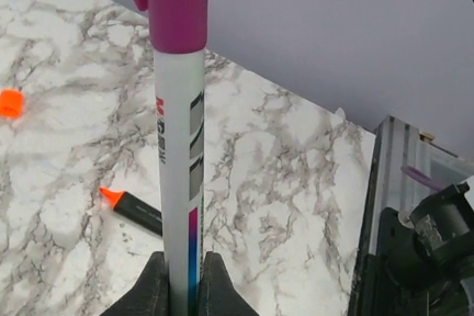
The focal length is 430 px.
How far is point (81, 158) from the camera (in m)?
0.503
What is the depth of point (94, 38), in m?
0.631
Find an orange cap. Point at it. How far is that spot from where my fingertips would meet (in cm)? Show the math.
Where the fingertips would meet: pixel (190, 263), depth ≈ 14.9 cm
Orange cap: pixel (10, 104), depth ≈ 50.0 cm
Forward = object depth − fingertip depth = 50.0 − 14.9 = 35.1 cm
Right of the fingertips ≈ -22.7 cm
Down from the fingertips ≈ -14.0 cm
Distance = √(forward² + right² + down²) = √(35.1² + (-22.7)² + (-14.0)²) = 44.1 cm
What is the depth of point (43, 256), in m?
0.423
